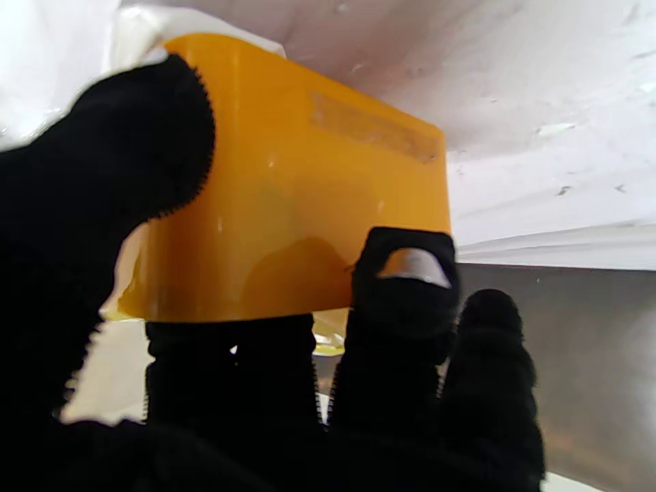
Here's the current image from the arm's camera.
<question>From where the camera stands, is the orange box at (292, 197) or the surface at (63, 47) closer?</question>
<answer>orange box at (292, 197)</answer>
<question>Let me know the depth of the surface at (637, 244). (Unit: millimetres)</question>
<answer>293</answer>
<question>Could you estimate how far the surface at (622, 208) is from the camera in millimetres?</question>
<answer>232</answer>
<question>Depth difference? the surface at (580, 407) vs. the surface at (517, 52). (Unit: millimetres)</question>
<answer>231</answer>
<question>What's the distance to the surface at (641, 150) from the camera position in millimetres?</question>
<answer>172</answer>
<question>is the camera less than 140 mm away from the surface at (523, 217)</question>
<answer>no</answer>
